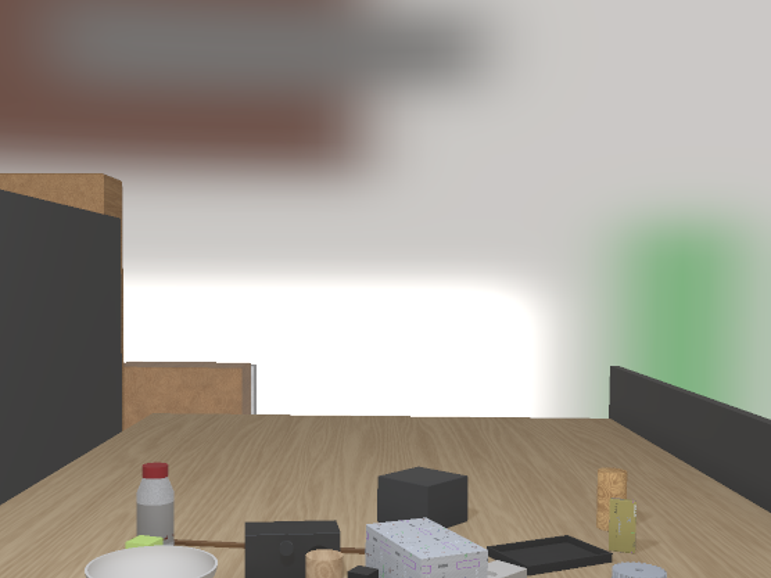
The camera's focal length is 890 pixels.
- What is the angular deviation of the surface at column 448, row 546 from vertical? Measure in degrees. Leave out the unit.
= 90
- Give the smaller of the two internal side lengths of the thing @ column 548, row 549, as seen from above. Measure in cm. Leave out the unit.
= 7.3
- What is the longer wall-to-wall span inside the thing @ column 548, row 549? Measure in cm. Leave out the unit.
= 11.2
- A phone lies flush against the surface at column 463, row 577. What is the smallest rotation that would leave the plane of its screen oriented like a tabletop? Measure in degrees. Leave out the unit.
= 90
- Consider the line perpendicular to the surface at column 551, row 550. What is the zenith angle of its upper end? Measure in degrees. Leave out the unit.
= 2
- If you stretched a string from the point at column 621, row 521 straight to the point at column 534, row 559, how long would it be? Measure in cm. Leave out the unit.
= 12.0
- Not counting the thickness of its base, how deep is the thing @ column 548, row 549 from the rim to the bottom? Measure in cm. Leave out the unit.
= 0.8
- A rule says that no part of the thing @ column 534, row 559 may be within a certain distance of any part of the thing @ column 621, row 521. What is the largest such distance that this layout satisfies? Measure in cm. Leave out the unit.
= 2.6
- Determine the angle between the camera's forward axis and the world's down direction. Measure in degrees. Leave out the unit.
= 89
